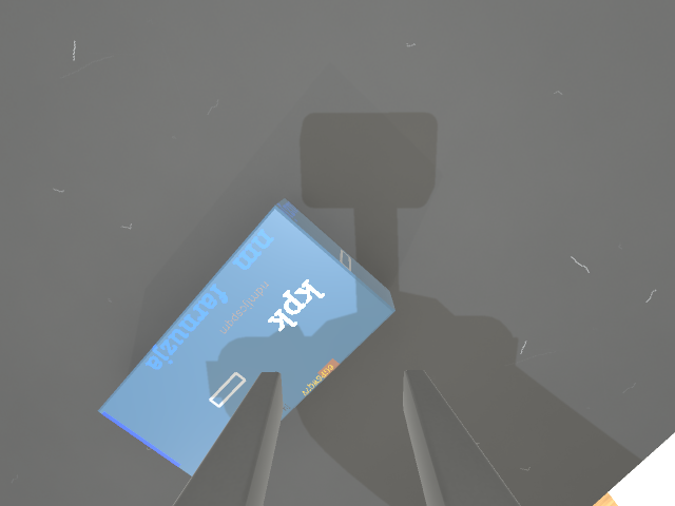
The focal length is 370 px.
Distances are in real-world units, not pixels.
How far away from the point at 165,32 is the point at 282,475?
0.19 m

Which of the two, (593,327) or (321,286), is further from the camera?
(593,327)

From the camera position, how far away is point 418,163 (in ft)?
0.45

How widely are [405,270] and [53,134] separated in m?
0.14

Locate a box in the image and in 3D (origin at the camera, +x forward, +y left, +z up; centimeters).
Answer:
(249, 331), at (13.3, 3.2, -2.8)

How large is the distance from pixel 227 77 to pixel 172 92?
21 mm

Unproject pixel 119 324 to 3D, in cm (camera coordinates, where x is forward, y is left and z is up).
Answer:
(15.7, 9.2, -3.0)

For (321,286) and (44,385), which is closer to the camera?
(321,286)

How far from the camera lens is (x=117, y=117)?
0.443 ft

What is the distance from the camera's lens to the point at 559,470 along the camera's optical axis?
17.1 centimetres

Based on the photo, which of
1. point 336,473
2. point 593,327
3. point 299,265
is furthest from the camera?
point 336,473

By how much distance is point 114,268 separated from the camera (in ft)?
0.49

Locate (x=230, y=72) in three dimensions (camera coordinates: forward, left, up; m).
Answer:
(0.130, 0.037, 0.063)

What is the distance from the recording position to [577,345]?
0.15 m

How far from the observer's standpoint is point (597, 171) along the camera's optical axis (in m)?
0.14

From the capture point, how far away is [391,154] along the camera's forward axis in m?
0.14

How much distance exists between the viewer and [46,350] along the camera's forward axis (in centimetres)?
16.2

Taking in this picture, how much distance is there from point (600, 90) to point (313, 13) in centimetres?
10.2
